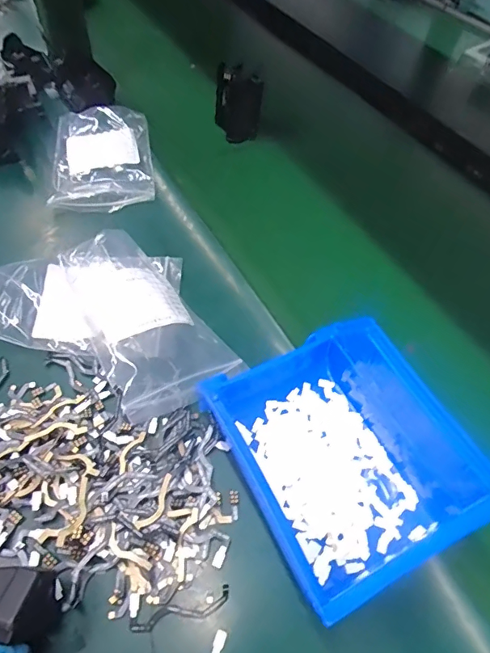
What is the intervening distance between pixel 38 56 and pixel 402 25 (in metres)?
0.703

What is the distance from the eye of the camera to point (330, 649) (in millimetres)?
229

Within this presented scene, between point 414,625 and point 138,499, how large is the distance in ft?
0.535

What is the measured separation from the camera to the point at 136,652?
230mm

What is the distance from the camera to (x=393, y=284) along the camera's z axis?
0.400 m

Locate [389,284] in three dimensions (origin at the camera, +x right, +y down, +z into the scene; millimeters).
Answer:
(128, -38, 399)

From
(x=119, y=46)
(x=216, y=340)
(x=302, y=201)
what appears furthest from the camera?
(x=119, y=46)

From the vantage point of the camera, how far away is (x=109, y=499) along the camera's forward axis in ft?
0.870

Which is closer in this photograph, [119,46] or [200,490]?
[200,490]

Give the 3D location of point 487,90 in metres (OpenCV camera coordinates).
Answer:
(0.341, -0.333, 0.632)

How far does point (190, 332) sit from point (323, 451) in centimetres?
12.9

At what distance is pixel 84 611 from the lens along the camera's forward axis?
0.789 ft

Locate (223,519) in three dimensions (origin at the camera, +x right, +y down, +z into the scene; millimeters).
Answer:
(-13, 114, 266)

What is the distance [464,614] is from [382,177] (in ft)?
1.379

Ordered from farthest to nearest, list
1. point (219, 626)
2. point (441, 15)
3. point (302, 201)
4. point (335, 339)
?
point (441, 15)
point (302, 201)
point (335, 339)
point (219, 626)

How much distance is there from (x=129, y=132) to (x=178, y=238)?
169mm

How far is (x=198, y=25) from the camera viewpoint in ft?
2.413

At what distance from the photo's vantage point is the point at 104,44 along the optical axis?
62.1 centimetres

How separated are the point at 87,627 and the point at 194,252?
26.4cm

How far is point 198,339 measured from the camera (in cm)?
33.3

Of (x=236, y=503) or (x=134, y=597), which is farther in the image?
(x=236, y=503)

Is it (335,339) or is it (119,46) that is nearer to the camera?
(335,339)

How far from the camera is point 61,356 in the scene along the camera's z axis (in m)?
0.330
